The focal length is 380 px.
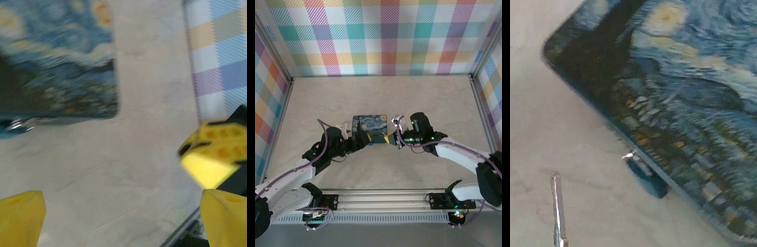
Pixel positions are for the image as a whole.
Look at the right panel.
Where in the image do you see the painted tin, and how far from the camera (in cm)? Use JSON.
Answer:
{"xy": [742, 99], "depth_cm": 17.3}

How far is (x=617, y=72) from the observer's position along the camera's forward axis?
0.21 meters

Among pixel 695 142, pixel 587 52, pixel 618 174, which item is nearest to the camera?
pixel 695 142

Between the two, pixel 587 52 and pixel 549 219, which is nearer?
pixel 587 52

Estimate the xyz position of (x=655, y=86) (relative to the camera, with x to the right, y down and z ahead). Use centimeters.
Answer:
(1.0, -1.8, 19.3)

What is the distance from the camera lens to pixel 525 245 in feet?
0.86

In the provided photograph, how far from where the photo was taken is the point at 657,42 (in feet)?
0.67

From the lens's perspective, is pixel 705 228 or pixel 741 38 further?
pixel 705 228

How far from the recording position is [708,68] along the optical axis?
18.6 cm

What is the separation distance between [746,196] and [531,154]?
19.2 cm

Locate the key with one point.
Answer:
(558, 216)

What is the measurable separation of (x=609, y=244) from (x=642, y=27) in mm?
132

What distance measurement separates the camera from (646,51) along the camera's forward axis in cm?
20.6

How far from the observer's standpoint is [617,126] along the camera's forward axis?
0.19 m

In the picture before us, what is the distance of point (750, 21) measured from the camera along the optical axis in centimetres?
19.1

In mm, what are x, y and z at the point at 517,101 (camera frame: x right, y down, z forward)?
(-105, -20, 336)

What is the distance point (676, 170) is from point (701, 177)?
11 millimetres

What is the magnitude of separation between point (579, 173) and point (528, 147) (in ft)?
0.19

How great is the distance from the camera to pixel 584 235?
250mm
